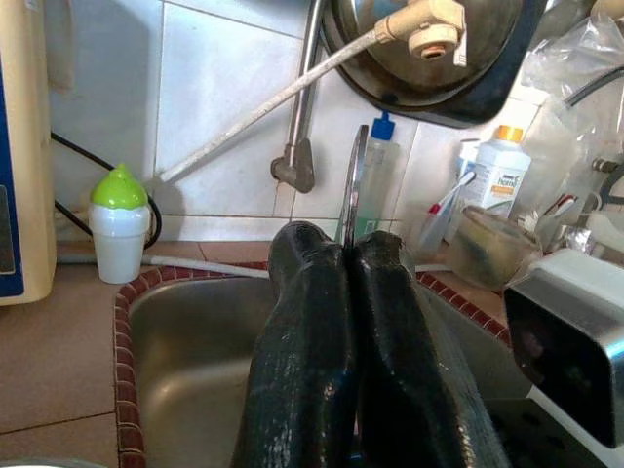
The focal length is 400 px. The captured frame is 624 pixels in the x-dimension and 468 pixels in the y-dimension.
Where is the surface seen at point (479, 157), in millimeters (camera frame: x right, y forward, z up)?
(271, 643, 129)

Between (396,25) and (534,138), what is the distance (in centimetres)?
47.5

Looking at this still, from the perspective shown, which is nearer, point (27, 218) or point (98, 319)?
point (27, 218)

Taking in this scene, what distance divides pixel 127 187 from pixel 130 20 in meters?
0.18

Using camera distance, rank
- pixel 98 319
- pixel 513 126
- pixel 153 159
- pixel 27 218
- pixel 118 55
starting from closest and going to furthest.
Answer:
pixel 27 218
pixel 98 319
pixel 118 55
pixel 153 159
pixel 513 126

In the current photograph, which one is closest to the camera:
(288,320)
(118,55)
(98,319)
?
(288,320)

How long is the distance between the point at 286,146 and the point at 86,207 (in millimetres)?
244

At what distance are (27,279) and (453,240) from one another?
0.53 metres

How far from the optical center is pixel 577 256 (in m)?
0.13

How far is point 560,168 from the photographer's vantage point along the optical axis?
0.73 m

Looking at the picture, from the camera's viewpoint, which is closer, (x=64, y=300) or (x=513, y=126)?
(x=64, y=300)

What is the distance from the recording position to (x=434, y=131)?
65.0 centimetres

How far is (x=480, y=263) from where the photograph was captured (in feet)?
1.87

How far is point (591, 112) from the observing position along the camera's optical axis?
71.3cm

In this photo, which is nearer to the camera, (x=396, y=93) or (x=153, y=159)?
(x=153, y=159)

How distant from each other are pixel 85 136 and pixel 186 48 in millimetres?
147

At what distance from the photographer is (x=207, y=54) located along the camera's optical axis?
0.45 m

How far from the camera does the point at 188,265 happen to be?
0.45 meters

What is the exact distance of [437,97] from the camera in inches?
21.53

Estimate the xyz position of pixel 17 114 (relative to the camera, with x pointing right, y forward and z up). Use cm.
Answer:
(-19.6, 25.8, 8.0)

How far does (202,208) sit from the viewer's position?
510 millimetres

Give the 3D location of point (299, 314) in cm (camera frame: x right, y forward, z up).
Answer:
(-0.2, 6.5, -1.3)

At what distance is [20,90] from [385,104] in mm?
430
